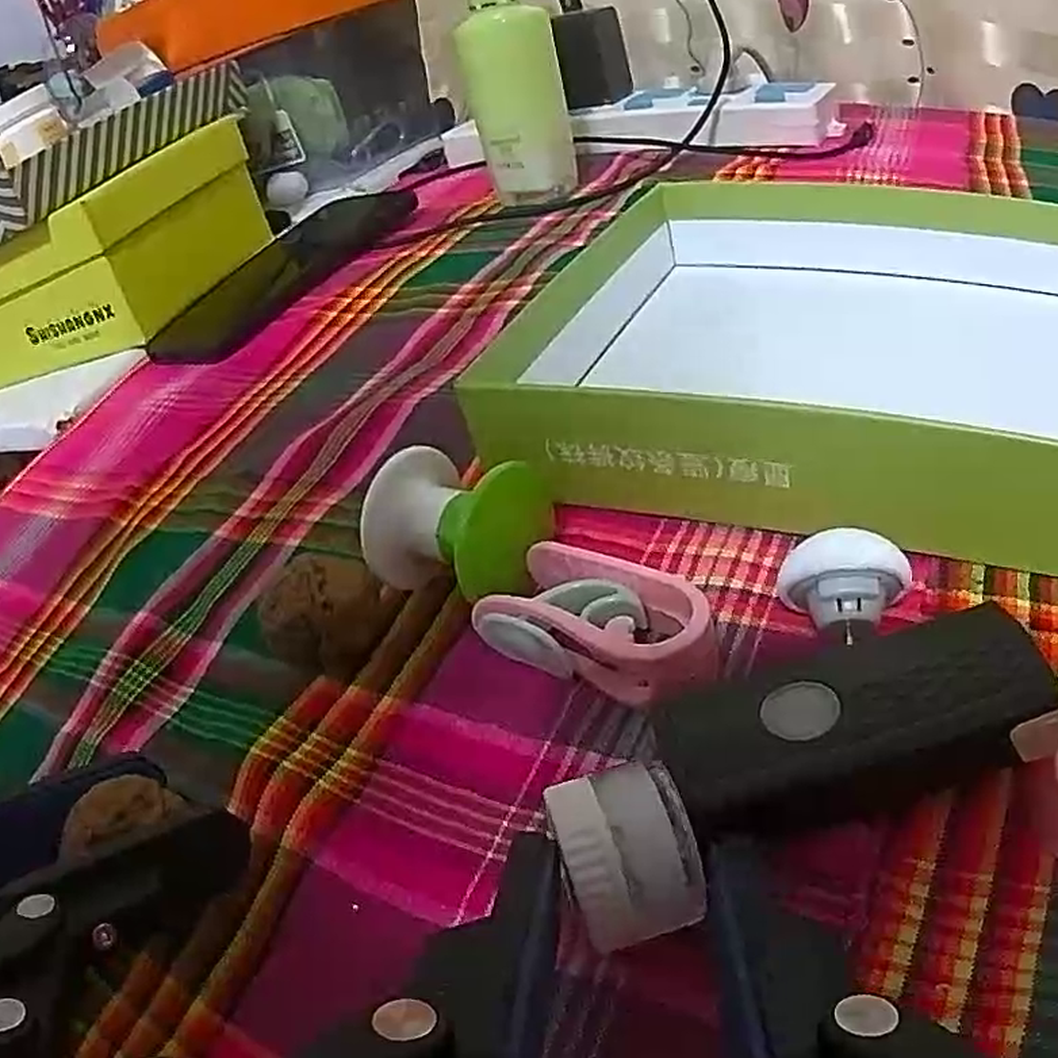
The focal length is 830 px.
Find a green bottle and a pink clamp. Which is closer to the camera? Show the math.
Green bottle: at (503, 45), depth ≈ 32.8 cm
Pink clamp: at (616, 625), depth ≈ 15.7 cm
Comparison: 15.7 < 32.8
Closer to the camera: pink clamp
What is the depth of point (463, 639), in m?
0.184
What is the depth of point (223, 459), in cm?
26.8
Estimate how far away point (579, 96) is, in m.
0.446
